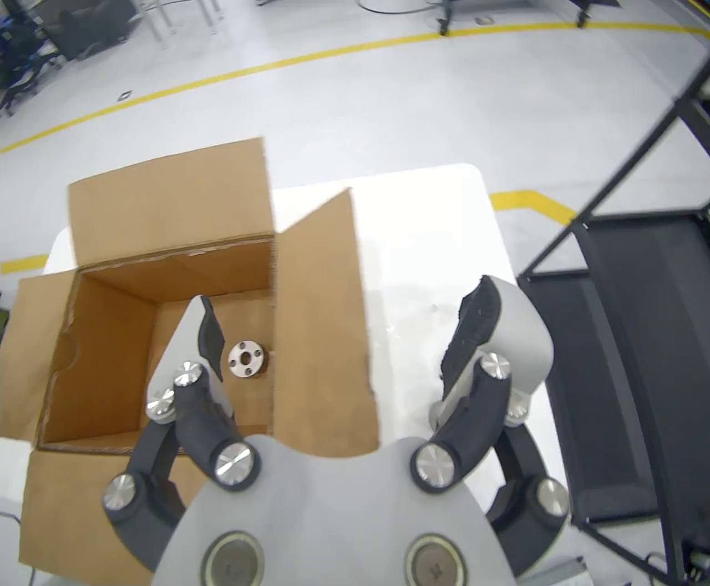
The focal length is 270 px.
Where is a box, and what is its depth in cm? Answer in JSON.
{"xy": [166, 232], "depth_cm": 33.3}
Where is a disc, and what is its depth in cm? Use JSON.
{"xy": [247, 359], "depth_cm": 41.6}
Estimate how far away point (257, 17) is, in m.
2.308
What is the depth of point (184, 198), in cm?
32.7
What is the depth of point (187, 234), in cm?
32.9
